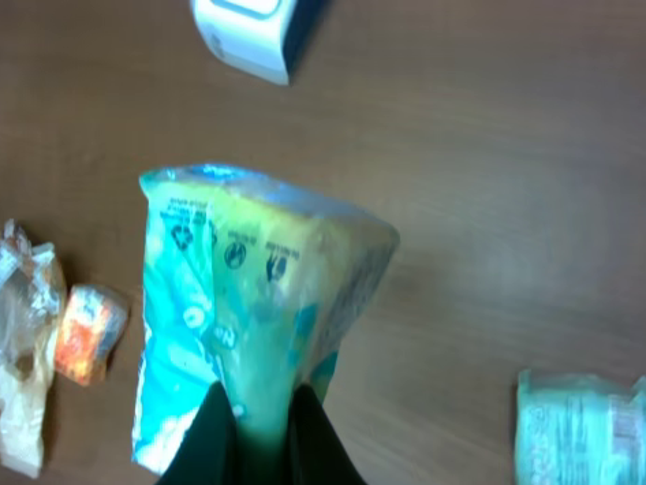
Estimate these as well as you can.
Q: Trimming the picture from its right side, which would disappear sooner: the pale green packet at (587, 421) or the teal pack at (267, 253)?
A: the pale green packet
Q: Which way do you tap the pale green packet at (587, 421), right or left in this view, to close the gap between it and the teal pack at (267, 253)?
A: left
Q: If objects in the photo were listed from top to bottom, which of the small orange snack packet at (96, 313) or the pale green packet at (587, 421) would come later?
A: the pale green packet
Q: In a depth map from this camera where larger values mean farther, would the teal pack at (267, 253) have a smaller value than the pale green packet at (587, 421)?
A: yes
